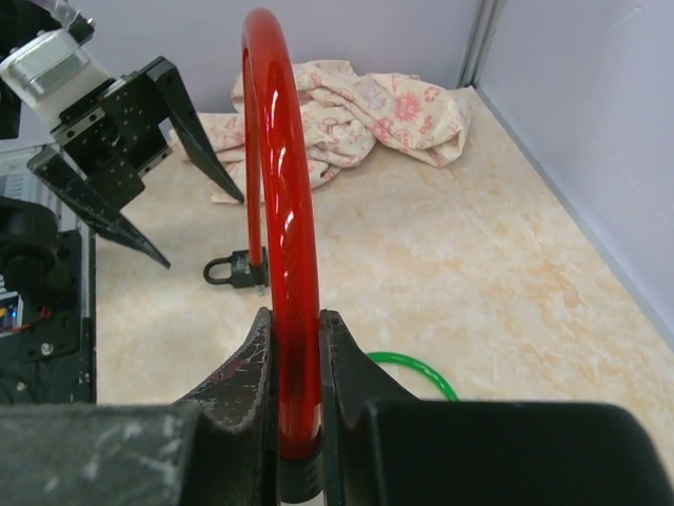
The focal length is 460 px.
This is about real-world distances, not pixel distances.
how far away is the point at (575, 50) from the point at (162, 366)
approximately 72.0 centimetres

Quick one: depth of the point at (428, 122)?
approximately 73.9 centimetres

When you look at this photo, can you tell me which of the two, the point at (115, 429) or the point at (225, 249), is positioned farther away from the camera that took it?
the point at (225, 249)

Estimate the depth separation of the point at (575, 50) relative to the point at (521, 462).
approximately 63.8 centimetres

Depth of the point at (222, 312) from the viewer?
approximately 59.9 centimetres

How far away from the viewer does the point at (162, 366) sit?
approximately 55.4 centimetres

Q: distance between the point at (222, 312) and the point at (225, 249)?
approximately 10.3 centimetres

